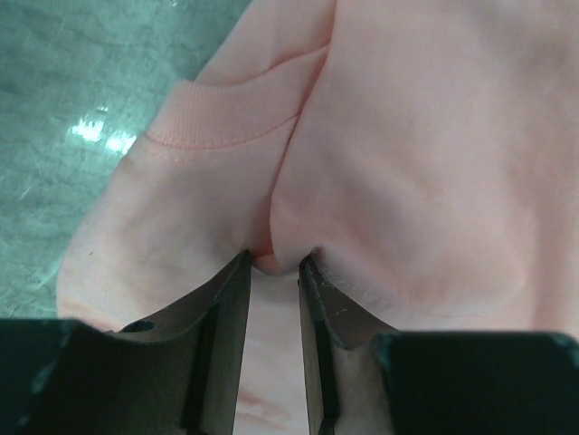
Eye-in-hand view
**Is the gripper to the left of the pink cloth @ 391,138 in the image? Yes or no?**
Yes.

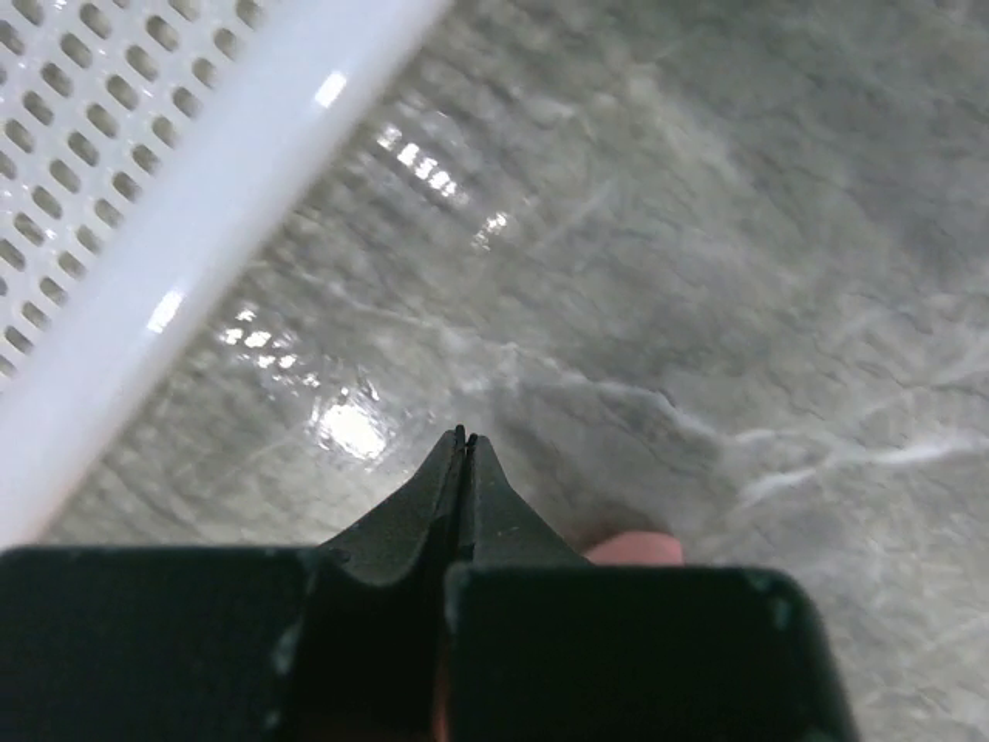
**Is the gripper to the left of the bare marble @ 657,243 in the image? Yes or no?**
Yes.

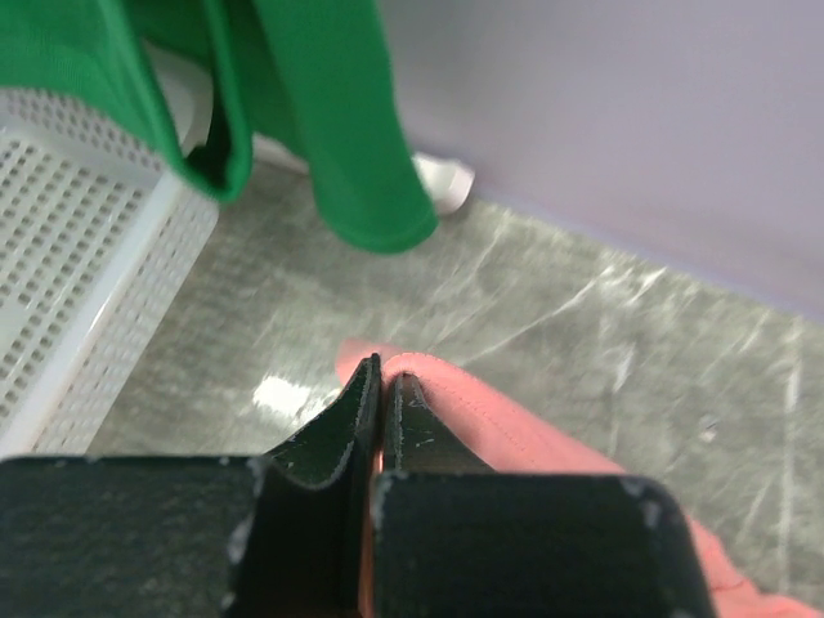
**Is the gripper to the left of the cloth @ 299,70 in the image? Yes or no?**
No.

